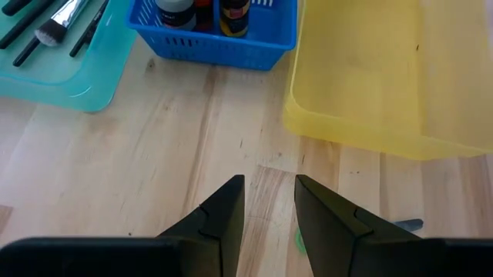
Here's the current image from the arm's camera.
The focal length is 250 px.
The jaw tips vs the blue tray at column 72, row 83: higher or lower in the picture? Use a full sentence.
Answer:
The jaw tips are lower in the picture.
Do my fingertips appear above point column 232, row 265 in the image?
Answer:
Yep.
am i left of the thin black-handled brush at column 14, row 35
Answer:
nope
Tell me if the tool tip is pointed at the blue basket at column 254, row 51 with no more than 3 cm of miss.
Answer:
nope
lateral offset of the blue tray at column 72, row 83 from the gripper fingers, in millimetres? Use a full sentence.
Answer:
To line the gripper up with the blue tray at column 72, row 83, it needs to move 145 mm to the left.
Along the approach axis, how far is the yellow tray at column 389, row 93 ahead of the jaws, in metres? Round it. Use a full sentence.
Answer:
The approach depth from the fingertips to the yellow tray at column 389, row 93 is about 0.20 m.
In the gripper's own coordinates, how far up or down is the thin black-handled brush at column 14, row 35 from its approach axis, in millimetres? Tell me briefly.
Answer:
It's 71 mm up in the gripper's frame.
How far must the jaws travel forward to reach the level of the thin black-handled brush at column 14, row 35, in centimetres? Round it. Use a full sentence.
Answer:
The remaining forward travel before the fingers are even with the thin black-handled brush at column 14, row 35 is 18 cm.
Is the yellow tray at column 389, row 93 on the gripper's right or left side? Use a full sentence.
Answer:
Horizontally, the yellow tray at column 389, row 93 is offset from the gripper to the right.
